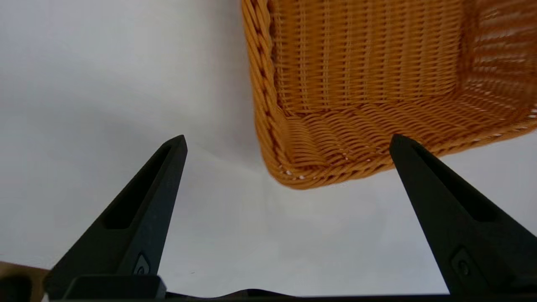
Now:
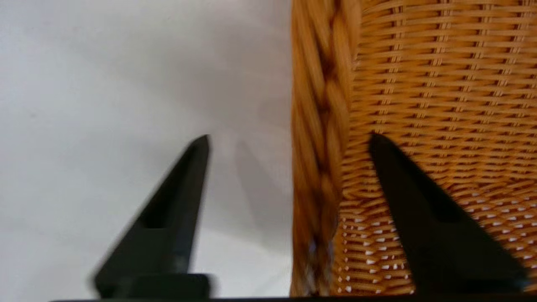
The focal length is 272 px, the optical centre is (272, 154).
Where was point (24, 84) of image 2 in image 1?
[81, 45]
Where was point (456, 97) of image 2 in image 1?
[350, 46]
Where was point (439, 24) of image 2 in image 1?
[329, 3]
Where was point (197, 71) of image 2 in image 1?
[189, 34]
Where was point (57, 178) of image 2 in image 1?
[95, 112]
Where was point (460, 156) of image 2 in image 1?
[359, 81]
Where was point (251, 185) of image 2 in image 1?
[229, 115]
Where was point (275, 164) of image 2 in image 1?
[244, 99]
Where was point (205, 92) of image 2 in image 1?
[194, 48]
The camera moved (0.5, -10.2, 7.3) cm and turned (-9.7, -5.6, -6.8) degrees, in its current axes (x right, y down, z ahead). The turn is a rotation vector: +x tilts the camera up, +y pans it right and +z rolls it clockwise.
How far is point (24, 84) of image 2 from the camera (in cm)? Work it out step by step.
Same point in image 1: (81, 45)
Lens distortion: small
Corrected for the turn = (81, 45) rotated by (9.7, 5.6, 6.8) degrees = (120, -26)
Shift in y = -26 - 84 = -110 px
Pixels from centre = -26 - 154 = -180 px
Depth = (focal length * move down - pixels from centre * move ahead) / shift = (272 * (-10.2) - (-180) * 7.3) / (-110) = (-2774.4 - (-1314)) / (-110) = -1460.4 / (-110) = 13.3 cm
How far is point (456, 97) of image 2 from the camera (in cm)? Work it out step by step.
Same point in image 1: (350, 46)
Lens distortion: small
Corrected for the turn = (350, 46) rotated by (9.7, 5.6, 6.8) degrees = (405, -4)
Shift in y = -4 - 97 = -101 px
Pixels from centre = -4 - 154 = -158 px
Depth = (focal length * move down - pixels from centre * move ahead) / shift = (272 * (-10.2) - (-158) * 7.3) / (-101) = (-2774.4 - (-1153.4)) / (-101) = -1621 / (-101) = 16.0 cm
